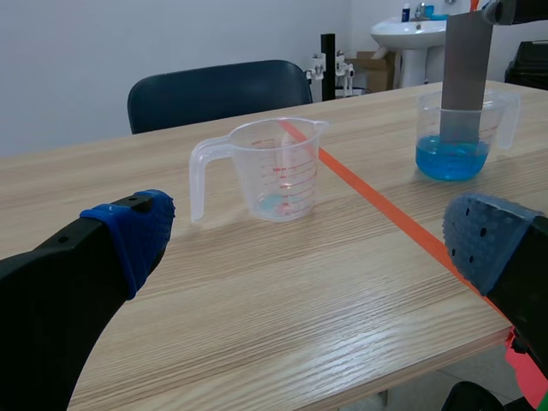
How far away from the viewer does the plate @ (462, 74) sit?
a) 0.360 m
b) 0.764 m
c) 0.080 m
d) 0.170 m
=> a) 0.360 m
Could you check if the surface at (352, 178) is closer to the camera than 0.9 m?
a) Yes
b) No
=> a) Yes
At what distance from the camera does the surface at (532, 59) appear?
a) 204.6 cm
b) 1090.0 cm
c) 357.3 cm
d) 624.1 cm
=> a) 204.6 cm
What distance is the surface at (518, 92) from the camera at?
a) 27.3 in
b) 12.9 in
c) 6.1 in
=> a) 27.3 in
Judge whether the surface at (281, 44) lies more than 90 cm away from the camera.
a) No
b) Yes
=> b) Yes
